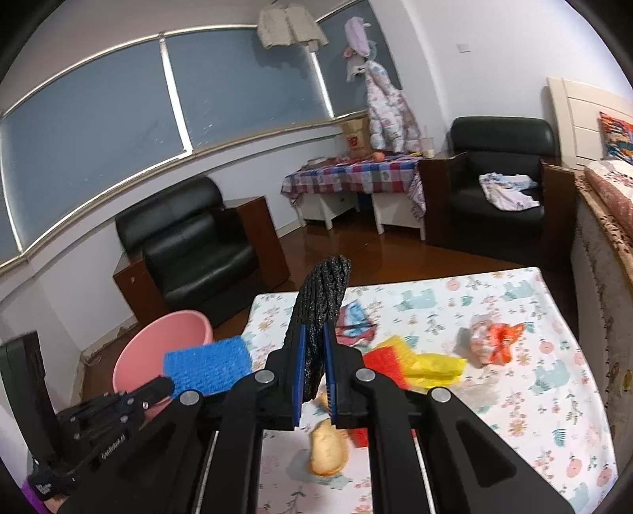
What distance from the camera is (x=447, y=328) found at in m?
0.285

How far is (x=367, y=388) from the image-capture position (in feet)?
0.234

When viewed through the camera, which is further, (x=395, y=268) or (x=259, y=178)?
(x=259, y=178)

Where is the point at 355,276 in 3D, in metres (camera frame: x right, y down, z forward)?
(0.227, 0.043, 1.376)

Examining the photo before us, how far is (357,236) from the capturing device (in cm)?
183.4

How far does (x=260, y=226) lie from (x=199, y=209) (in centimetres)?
58.3

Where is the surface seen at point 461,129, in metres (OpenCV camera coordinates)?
(1.041, -0.989, 1.288)

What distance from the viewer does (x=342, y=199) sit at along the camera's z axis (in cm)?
214.4

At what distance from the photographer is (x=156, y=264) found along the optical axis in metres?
1.296

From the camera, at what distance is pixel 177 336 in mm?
436

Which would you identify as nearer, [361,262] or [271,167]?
[361,262]

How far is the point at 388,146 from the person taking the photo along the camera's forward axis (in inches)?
63.72

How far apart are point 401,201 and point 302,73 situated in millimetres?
1787

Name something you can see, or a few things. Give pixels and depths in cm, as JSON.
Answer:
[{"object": "peel", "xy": [326, 447], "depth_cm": 18.6}]

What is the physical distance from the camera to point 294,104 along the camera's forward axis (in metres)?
1.989

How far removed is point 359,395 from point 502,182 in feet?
4.687

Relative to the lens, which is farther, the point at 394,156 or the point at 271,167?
the point at 271,167

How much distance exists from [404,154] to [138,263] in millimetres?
1866
